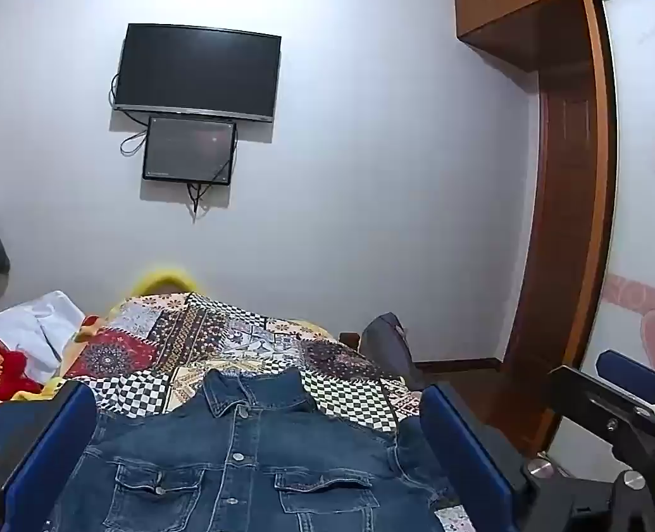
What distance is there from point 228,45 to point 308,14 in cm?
48.5

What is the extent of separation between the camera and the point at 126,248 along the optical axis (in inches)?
65.86

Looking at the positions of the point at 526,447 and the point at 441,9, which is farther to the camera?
the point at 441,9

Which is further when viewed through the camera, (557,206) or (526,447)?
(557,206)

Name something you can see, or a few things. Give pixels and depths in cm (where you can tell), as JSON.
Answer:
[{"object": "patchwork bedspread", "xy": [232, 347]}, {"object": "wardrobe", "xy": [567, 171], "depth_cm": 201.6}, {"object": "dark blue denim jacket", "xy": [250, 505], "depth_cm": 40.8}]

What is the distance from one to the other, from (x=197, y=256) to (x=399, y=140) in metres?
1.222

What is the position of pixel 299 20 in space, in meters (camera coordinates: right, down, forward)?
(-0.091, -1.267, 1.724)

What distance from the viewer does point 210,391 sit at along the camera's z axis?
63.5 cm

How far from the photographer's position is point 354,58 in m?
1.854

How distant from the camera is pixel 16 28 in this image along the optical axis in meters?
1.237

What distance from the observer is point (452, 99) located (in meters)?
2.081

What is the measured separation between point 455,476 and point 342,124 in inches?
77.25

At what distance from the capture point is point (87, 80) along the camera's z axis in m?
1.448

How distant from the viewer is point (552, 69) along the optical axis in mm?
2026

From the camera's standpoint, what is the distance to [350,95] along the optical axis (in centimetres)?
188.5

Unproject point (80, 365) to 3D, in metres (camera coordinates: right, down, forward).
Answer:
(-0.530, 0.219, 0.701)

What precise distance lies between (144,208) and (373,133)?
47.83 inches

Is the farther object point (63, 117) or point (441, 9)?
point (441, 9)
